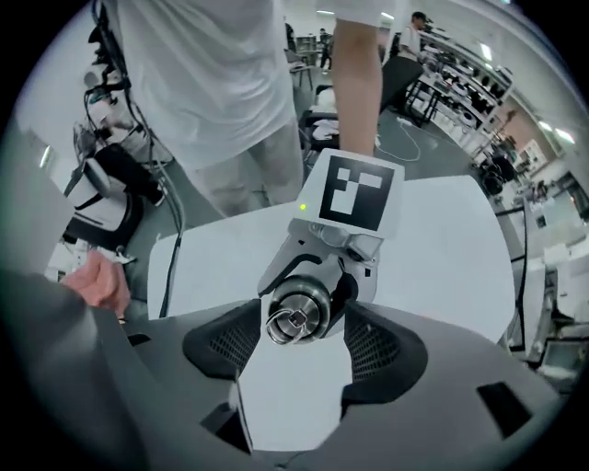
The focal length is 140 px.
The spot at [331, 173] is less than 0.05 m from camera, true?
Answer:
no
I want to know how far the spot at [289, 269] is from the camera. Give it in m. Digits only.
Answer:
0.15
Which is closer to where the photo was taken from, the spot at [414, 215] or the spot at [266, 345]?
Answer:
spot at [266, 345]
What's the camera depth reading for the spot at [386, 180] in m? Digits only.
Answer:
0.09
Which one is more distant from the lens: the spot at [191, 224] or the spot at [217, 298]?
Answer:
spot at [191, 224]
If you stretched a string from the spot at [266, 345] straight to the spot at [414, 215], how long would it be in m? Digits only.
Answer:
0.41
